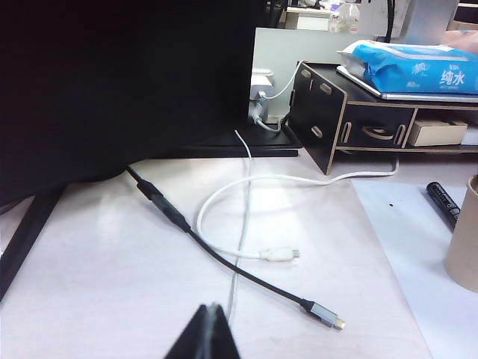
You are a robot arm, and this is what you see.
[request] How far is the black marker from the end effector fingertips (millimeters)?
[reply] About 439 mm straight-line.
